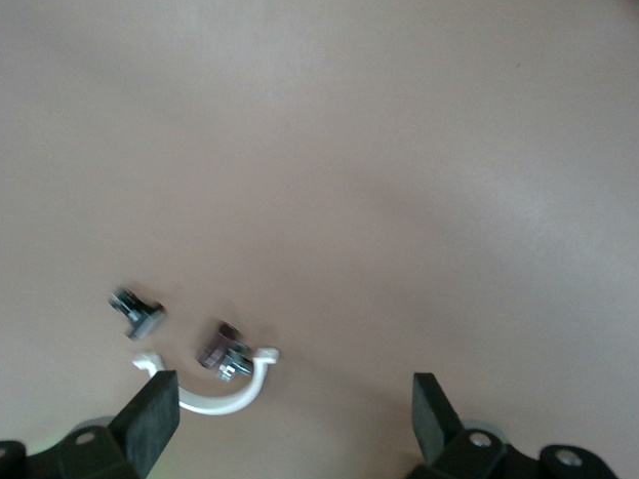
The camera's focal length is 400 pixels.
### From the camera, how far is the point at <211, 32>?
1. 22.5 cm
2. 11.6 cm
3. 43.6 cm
3. 43.6 cm

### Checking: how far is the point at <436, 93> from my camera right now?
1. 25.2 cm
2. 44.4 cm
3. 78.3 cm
2. 44.4 cm

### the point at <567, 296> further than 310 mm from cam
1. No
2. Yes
2. Yes

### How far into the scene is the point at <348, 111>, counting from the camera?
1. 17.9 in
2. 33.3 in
1. 17.9 in

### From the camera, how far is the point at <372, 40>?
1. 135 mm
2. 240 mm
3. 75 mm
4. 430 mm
4. 430 mm

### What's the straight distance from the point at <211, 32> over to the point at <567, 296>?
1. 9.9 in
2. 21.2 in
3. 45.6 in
2. 21.2 in

